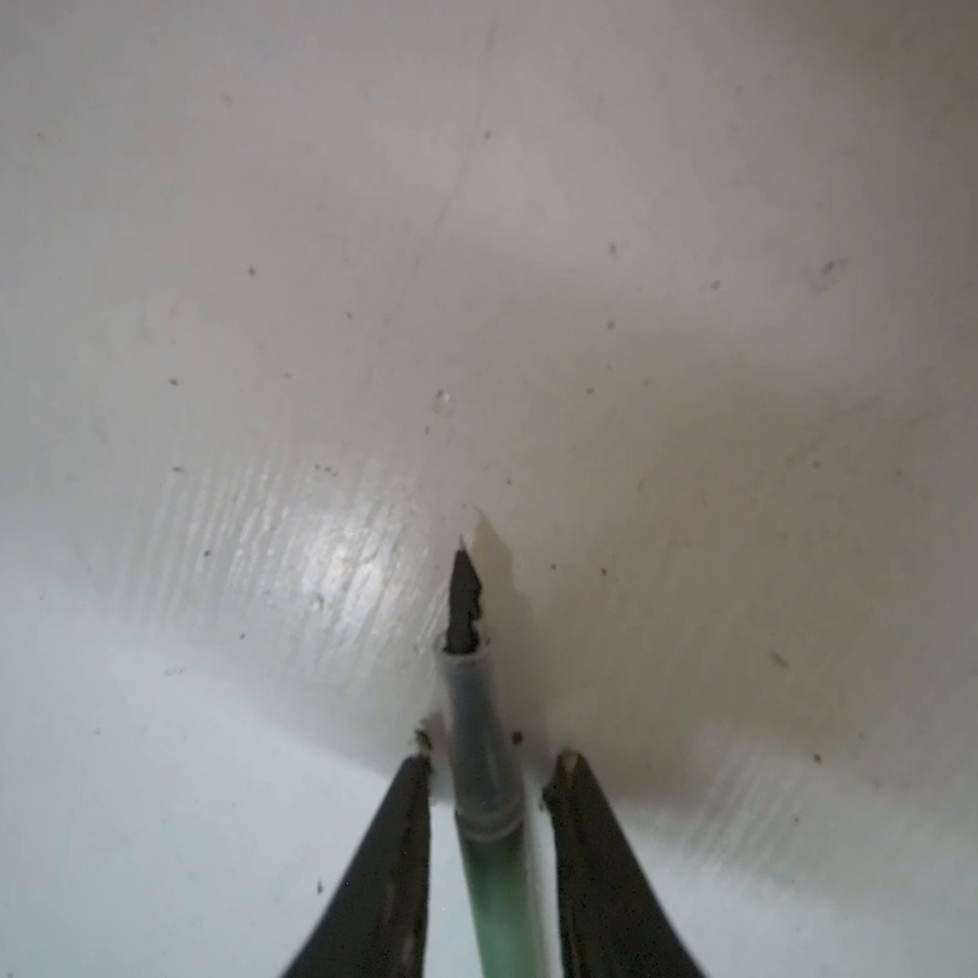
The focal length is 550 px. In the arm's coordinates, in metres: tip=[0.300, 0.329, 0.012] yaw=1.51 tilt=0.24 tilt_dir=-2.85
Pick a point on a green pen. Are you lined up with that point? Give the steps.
Green pen: at (500, 889)
Where the gripper would land: (486, 786)
Gap right in the image ≈ 0.002 m
Gap up in the image ≈ -0.021 m
Image right, in the arm's axes = (cos(yaw), sin(yaw)) = (cos(1.51), sin(1.51)) = (0.061, 0.998)
Image up, in the arm's axes = (-sin(yaw), cos(yaw)) = (-0.998, 0.061)
Move = gap right · image right + gap up · image up = 0.002 · (0.061, 0.998) + (-0.021) · (-0.998, 0.061) = (0.021, 0.001) m
Goal = tip + move = (0.300, 0.329) + (0.021, 0.001) = (0.321, 0.330) m
Distance to move = √(0.021² + 0.001²) = 0.021 m
Lined up (within 0.02 m)? 0.021 ≥ 0.02, so no
